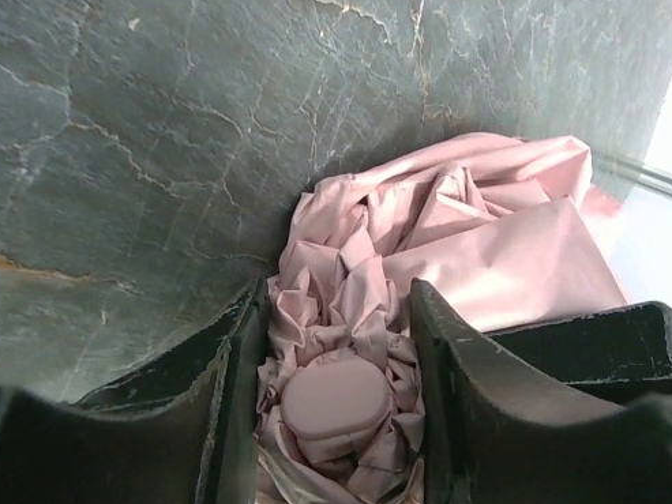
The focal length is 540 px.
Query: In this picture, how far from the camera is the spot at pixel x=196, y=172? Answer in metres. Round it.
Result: about 0.12 m
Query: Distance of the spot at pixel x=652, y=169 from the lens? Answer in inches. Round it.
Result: about 33 in
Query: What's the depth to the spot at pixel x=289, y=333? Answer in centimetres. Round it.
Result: about 13 cm
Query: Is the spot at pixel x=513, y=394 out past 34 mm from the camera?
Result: yes
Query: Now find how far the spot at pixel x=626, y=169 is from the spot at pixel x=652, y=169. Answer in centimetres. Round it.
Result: about 22 cm
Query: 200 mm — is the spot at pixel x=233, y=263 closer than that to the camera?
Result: yes
